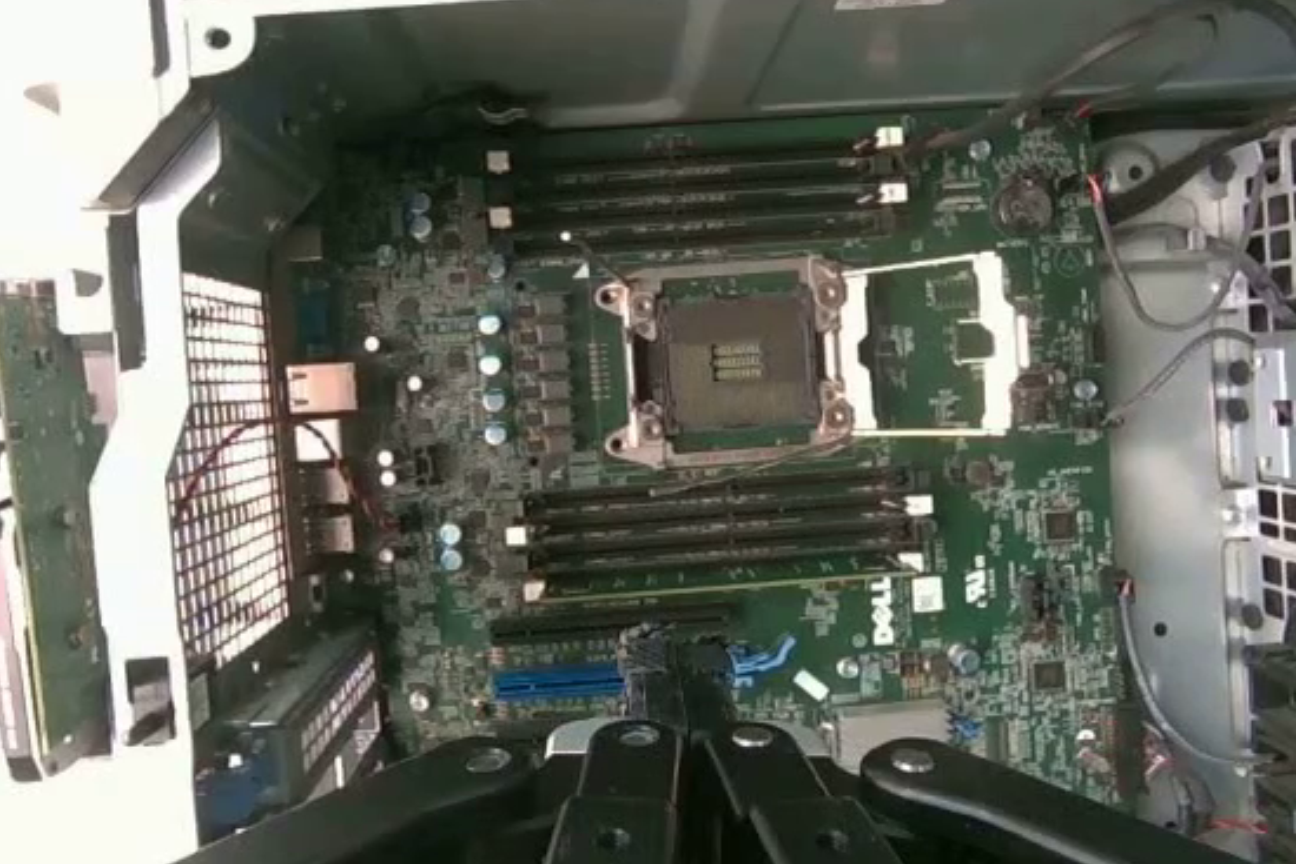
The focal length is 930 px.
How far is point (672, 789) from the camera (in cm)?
9.4
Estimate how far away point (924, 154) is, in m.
0.349
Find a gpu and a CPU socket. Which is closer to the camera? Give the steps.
Gpu: pixel (45, 502), depth ≈ 30.1 cm
CPU socket: pixel (726, 361), depth ≈ 35.3 cm
Depths: 30.1 < 35.3
Closer to the camera: gpu
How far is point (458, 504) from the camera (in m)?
0.354
